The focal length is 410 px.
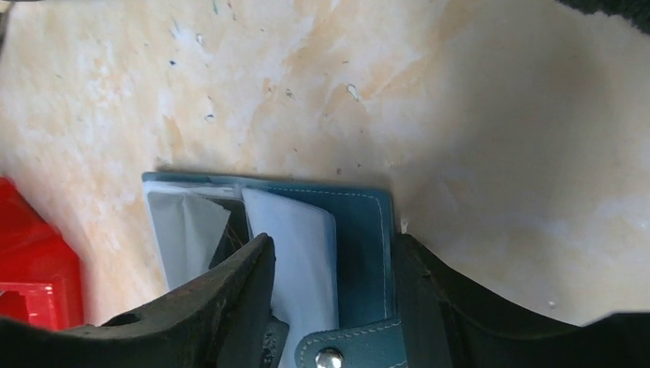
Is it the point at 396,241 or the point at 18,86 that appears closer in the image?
the point at 396,241

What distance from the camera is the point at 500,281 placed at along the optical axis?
0.131 meters

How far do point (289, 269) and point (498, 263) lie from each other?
0.084 m

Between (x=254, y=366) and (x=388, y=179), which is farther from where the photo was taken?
(x=388, y=179)

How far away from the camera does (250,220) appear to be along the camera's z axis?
0.187 metres

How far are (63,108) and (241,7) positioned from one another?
0.648 ft

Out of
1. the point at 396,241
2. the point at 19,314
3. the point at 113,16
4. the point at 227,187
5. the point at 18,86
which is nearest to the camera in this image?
the point at 396,241

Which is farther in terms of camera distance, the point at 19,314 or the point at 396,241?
the point at 19,314

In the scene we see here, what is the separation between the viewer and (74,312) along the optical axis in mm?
371

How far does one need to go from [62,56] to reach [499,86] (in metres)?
0.277

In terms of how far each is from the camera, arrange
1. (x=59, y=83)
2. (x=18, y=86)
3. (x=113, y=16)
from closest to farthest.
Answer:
(x=113, y=16) → (x=59, y=83) → (x=18, y=86)

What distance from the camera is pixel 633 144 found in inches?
3.87

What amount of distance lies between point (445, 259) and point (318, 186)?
0.189ft

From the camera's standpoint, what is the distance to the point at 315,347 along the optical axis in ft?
0.462

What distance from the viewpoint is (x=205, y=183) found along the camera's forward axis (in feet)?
0.676

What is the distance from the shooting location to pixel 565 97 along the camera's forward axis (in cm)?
10.5

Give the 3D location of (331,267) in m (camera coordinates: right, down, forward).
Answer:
(0.003, 0.032, 0.157)

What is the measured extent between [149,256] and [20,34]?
0.186m

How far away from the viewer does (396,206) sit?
148 mm

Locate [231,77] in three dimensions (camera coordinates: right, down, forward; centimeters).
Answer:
(-4.1, -4.7, 18.1)

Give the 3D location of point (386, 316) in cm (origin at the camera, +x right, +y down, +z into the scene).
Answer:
(2.4, 5.1, 15.5)

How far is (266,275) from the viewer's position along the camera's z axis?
0.132 metres

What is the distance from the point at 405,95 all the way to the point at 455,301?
0.239 ft
